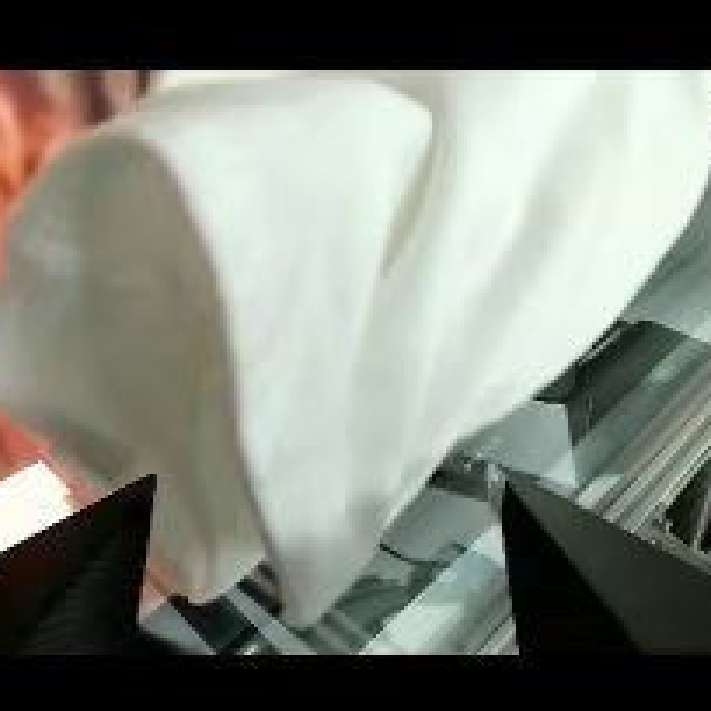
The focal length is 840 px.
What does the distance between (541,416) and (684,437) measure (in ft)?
0.67

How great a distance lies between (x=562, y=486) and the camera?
420mm

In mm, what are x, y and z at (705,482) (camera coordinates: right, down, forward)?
(241, 88, 585)

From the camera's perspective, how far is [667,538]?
50.6cm

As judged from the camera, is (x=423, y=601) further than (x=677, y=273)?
No

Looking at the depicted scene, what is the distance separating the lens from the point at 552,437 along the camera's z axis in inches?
15.82

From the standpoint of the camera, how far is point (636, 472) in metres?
0.52

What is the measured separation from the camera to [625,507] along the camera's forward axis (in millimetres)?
504

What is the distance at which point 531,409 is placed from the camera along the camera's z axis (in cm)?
38.6

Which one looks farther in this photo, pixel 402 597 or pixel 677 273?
pixel 677 273

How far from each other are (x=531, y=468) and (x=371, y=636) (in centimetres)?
11.5

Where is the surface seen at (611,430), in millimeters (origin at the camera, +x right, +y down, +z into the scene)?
(134, 39, 445)

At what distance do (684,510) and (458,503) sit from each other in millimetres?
297

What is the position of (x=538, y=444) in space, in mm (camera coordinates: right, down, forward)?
(85, 42, 395)

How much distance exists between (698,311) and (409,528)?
26.1 cm

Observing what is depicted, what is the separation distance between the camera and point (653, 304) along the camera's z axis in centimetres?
46.6

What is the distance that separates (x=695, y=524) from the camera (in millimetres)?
608

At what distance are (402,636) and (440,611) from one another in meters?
0.03

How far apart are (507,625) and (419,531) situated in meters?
0.14

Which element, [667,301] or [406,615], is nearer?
[406,615]

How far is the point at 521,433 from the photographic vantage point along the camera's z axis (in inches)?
15.12
